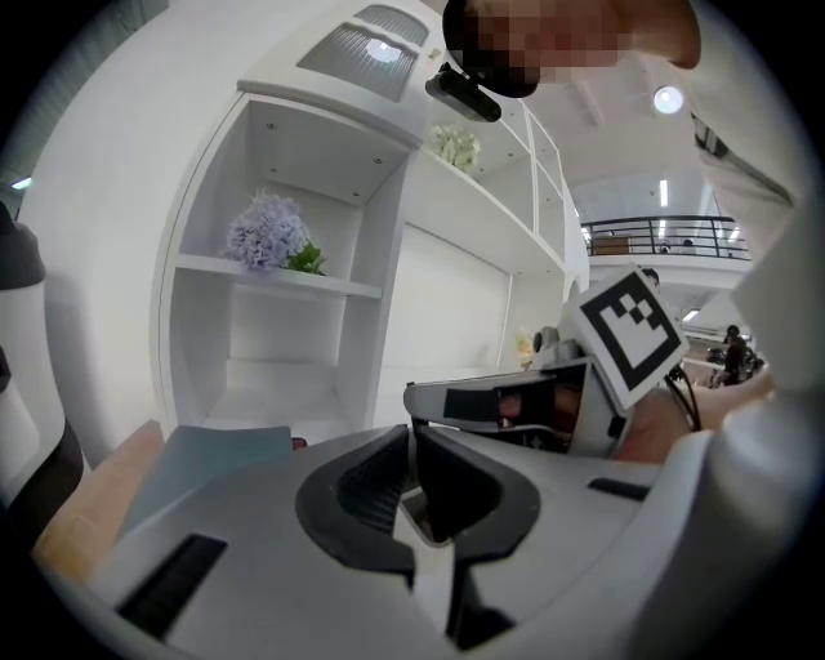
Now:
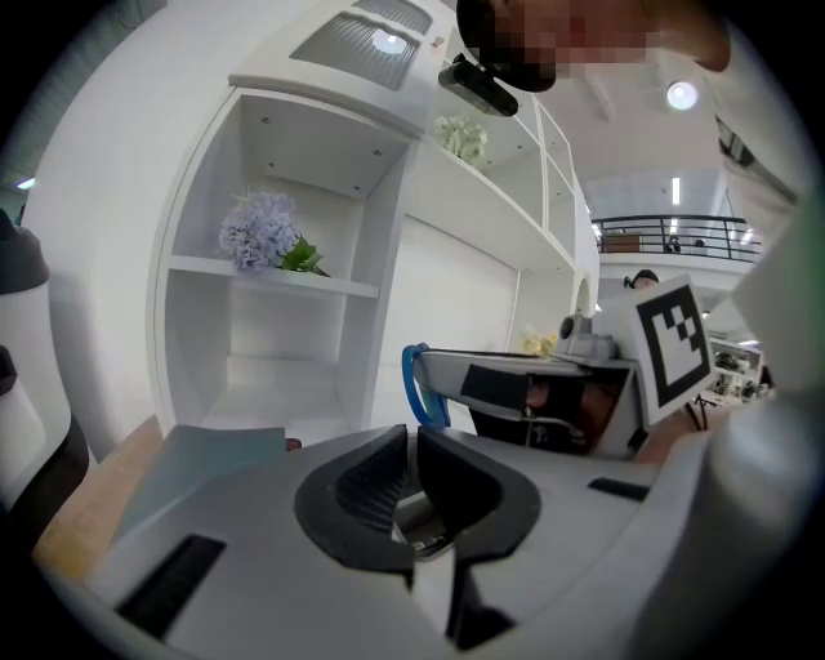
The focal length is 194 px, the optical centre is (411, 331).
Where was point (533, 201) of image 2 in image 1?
[523, 207]
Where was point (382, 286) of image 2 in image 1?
[385, 288]
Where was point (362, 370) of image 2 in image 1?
[365, 369]
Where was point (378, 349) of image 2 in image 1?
[381, 348]
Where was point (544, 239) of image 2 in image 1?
[535, 243]
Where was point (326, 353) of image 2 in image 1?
[326, 356]
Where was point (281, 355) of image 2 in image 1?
[281, 357]
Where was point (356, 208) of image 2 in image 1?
[355, 213]
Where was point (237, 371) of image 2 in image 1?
[237, 374]
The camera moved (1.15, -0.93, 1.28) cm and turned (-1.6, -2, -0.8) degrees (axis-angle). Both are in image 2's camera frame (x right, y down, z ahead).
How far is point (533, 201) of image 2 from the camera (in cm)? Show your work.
Same point in image 1: (523, 207)
Lens distortion: too large to triangulate
Depth by eye ~ 44.8 cm
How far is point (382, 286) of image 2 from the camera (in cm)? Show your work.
Same point in image 1: (385, 288)
Lens distortion: small
Corrected for the turn = (385, 288) rotated by (1.6, 2, 0.8) degrees = (392, 282)
Shift in x = 392 - 382 = 10 px
Pixels from centre = 392 - 411 = -19 px
Depth = (focal length * move right - pixels from centre * move ahead) / shift = (194 * 1.15 - (-19) * 1.28) / 10 = (223.1 - (-24.32)) / 10 = 247.42 / 10 = 24.7 cm
